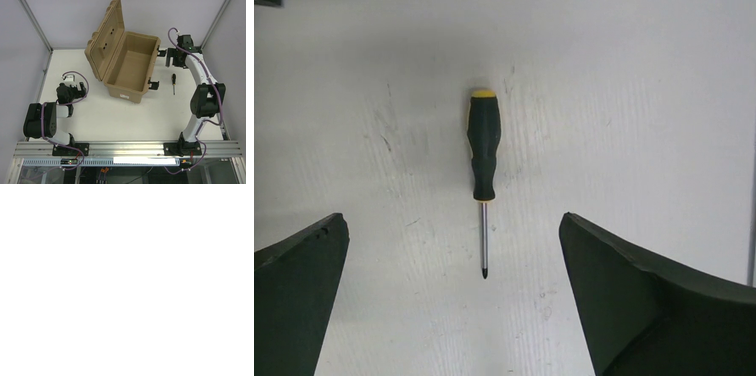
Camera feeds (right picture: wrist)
the screwdriver at [482, 148] lateral displacement (cm) ... right by 1.8
the screwdriver at [482, 148] depth from viewpoint (cm) ... 26.6
